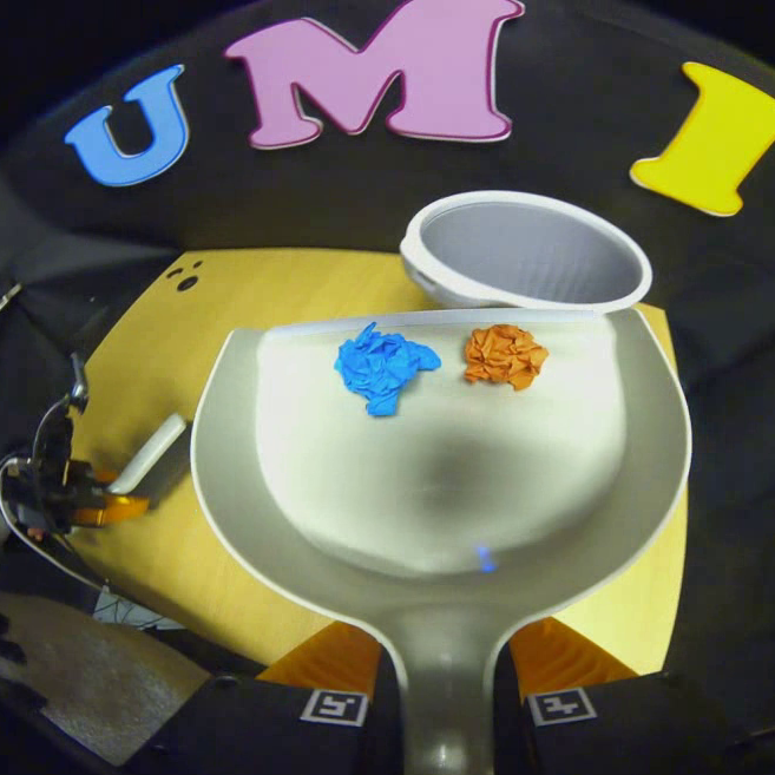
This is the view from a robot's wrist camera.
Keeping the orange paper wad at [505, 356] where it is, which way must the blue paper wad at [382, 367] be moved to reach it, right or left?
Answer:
Right
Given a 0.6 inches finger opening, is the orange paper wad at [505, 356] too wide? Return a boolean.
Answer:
True
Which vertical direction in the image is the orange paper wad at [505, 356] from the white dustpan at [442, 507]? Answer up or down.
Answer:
Up
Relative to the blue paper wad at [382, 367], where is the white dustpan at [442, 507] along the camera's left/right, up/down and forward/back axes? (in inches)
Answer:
1.1 inches to the right, 2.8 inches down, 0.4 inches back
